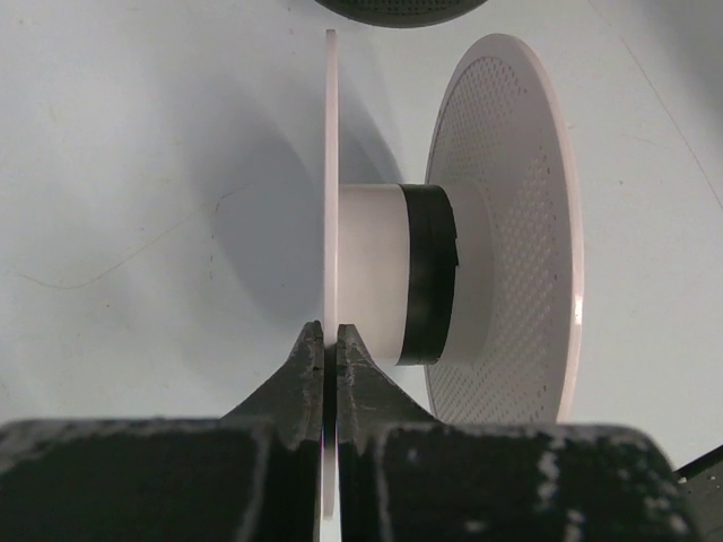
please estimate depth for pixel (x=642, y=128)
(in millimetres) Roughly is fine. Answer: 342 mm
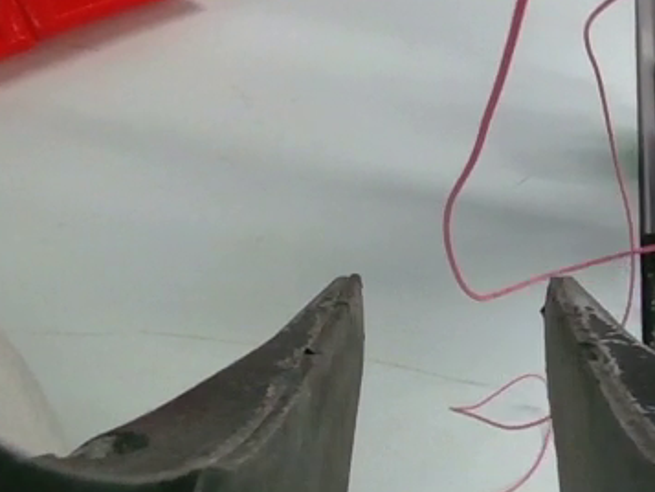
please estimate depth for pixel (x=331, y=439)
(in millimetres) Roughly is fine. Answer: 109 mm
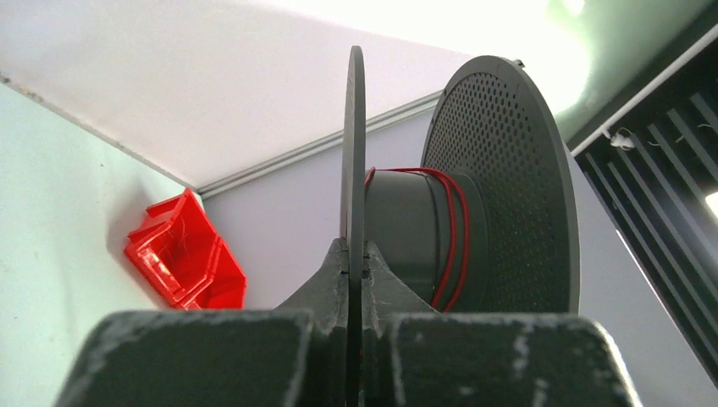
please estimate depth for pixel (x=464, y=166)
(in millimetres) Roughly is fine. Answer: 184 mm
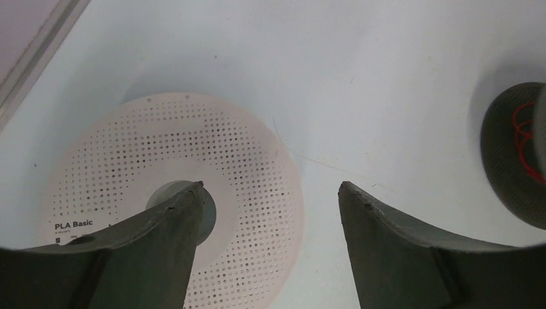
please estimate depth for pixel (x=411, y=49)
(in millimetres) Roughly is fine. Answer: 354 mm
